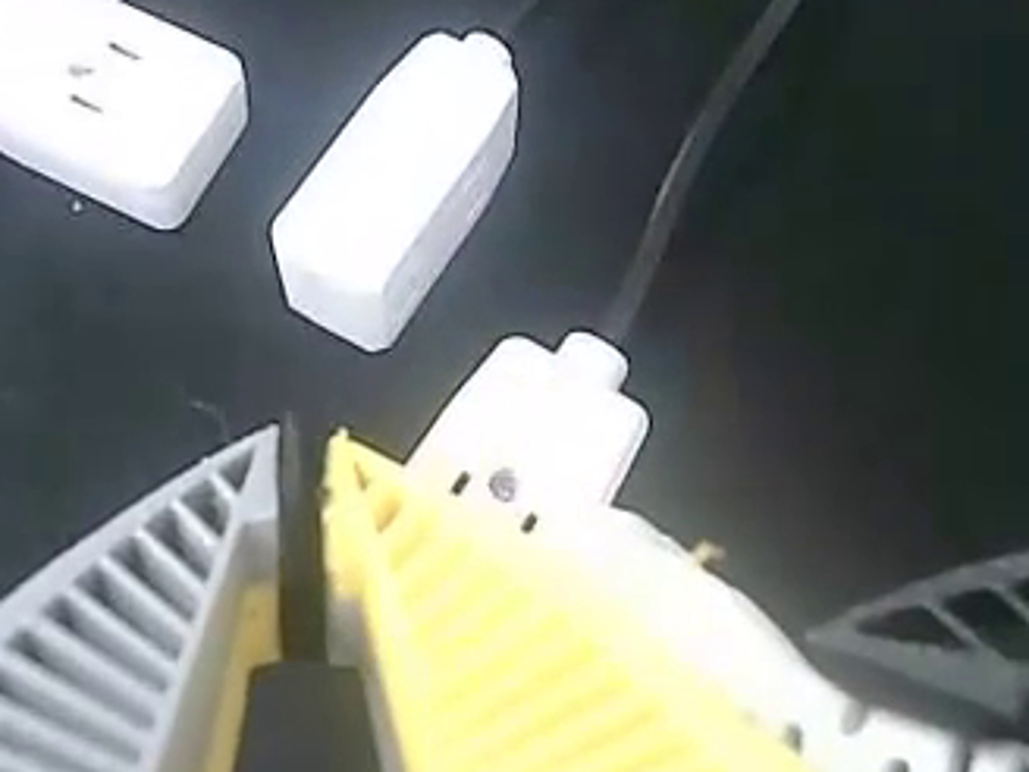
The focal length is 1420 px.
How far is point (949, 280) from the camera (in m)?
0.257
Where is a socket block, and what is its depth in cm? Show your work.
Position in the image: (92, 89)
Edge pixels: (45, 178), (127, 5)
Apparent span = √((127 - 45)² + (178 - 5)²) = 191 px
True span ≈ 3.3 cm
Depth = focal length × true span / apparent span = 1420 × 3.3 / 191 = 24.5 cm
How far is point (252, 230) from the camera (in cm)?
25.3
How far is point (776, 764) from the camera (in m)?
0.082
